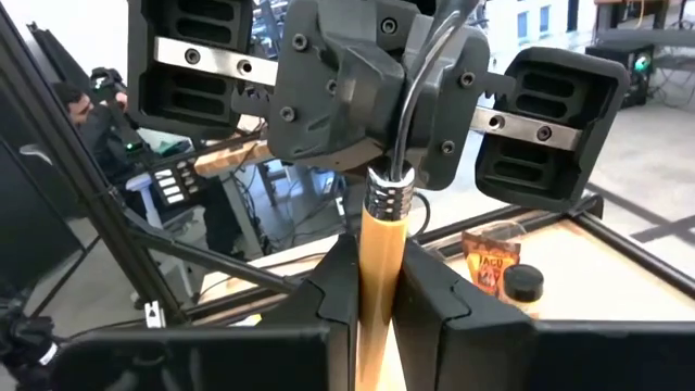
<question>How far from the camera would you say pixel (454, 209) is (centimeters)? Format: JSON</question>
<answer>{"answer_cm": 76.6}</answer>
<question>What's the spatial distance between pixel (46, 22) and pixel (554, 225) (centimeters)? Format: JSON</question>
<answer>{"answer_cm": 407.9}</answer>
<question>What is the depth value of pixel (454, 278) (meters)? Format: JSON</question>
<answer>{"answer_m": 0.078}</answer>
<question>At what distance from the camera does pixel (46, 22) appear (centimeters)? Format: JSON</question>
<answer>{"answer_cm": 301.3}</answer>
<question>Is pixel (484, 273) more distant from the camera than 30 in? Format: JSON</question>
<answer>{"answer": false}</answer>
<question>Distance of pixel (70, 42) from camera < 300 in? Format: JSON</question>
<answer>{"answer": true}</answer>
